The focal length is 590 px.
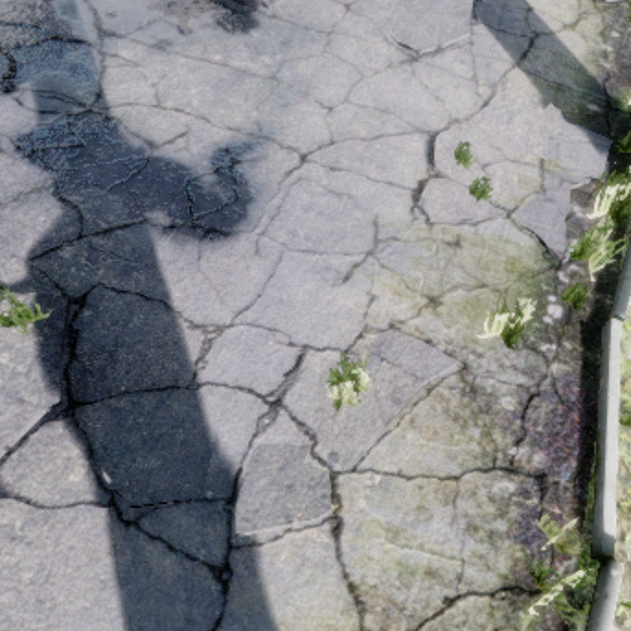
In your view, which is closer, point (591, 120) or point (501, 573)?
point (501, 573)

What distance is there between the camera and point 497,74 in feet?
16.7

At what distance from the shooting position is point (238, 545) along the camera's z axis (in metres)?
3.15

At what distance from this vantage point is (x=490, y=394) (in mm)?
3561

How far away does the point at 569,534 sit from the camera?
316cm

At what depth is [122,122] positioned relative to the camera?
182 inches

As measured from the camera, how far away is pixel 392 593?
119 inches

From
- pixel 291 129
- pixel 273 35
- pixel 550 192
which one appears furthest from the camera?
pixel 273 35

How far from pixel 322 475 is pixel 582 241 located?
2360 mm

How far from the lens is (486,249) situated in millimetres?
4112

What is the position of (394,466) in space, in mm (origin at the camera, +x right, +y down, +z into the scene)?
(468, 854, 3347)

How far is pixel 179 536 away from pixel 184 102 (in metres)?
3.24

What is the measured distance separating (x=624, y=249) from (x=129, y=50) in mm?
4284

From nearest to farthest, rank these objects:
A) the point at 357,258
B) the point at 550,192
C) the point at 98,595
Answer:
the point at 98,595
the point at 357,258
the point at 550,192

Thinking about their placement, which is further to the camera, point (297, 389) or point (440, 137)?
point (440, 137)

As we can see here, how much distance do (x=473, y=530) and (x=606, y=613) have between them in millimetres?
750

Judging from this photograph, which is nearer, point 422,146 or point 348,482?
point 348,482

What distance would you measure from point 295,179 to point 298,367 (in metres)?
1.52

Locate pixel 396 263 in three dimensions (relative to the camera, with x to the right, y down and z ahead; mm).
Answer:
(581, -360, 4034)

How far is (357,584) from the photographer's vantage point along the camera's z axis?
10.0 ft

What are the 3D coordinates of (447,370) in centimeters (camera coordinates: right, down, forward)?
(85, 35, 364)

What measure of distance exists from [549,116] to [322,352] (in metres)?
2.93

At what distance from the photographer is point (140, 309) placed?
383 centimetres
